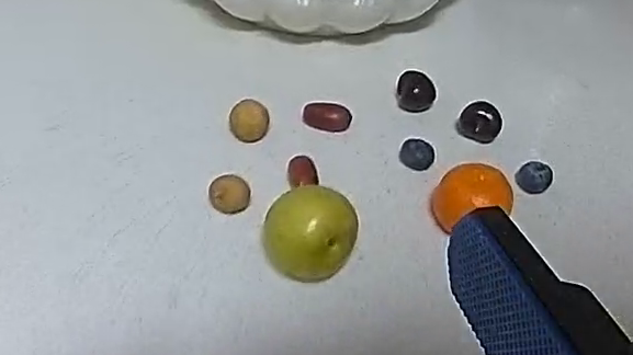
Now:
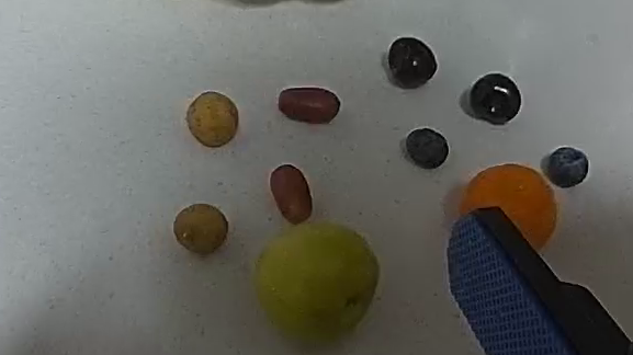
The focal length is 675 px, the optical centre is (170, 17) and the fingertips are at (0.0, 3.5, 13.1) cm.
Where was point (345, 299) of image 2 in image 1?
[327, 240]
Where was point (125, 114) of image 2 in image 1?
[180, 113]
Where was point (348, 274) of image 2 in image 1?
[331, 222]
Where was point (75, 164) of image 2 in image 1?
[136, 147]
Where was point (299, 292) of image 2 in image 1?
[292, 232]
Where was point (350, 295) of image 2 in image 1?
[332, 237]
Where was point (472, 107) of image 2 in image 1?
[461, 127]
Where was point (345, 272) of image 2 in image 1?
[329, 220]
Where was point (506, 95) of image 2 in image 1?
[489, 119]
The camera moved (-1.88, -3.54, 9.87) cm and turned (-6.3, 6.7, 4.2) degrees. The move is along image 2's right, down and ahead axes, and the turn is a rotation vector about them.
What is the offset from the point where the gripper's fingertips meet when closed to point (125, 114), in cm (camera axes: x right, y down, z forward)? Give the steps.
In image 1: (180, 113)
Lens distortion: small
Without the rotation = (180, 113) rotated by (6.3, -6.7, -4.2) degrees = (105, 40)
Disparity in y = 40 − 114 = -74 px
Pixels from centre = 40 − 17 = 23 px
Depth = (focal length × move down − pixels from centre × move ahead) ÷ disparity = (675 × (-3.54) − 23 × 9.87) ÷ (-74) = (-2389.5 − 227.01) ÷ (-74) = -2616.51 ÷ (-74) = 35.4 cm
Right of the camera = (x − centre x) × depth ÷ focal length = (125 − 170) × 35.4 ÷ 675 = -2.4 cm
Down from the camera = (y − centre y) × depth ÷ focal length = (114 − 17) × 35.4 ÷ 675 = 5.1 cm
From the fingertips = (right, down, depth) − fingertips = (-2.4, 5.1, 35.4) − (0.0, 3.5, 13.1) = (-2.4, 1.6, 22.3) cm
Between the fingers? no
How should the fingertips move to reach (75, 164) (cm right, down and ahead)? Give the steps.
In image 1: (136, 147)
Lens distortion: small
Without the rotation = (136, 147) rotated by (6.3, -6.7, -4.2) degrees = (64, 77)
Disparity in y = 77 − 164 = -87 px
Pixels from centre = 77 − 17 = 60 px
Depth = (focal length × move down − pixels from centre × move ahead) ÷ disparity = (675 × (-3.54) − 60 × 9.87) ÷ (-87) = (-2389.5 − 592.2) ÷ (-87) = -2981.7 ÷ (-87) = 34.3 cm
Right of the camera ≈ -5.0 cm
Down from the camera ≈ 7.7 cm
From the fingertips = (right, down, depth) − fingertips = (-5.0, 7.7, 34.3) − (0.0, 3.5, 13.1) = (-5.0, 4.2, 21.2) cm
Between the fingers? no
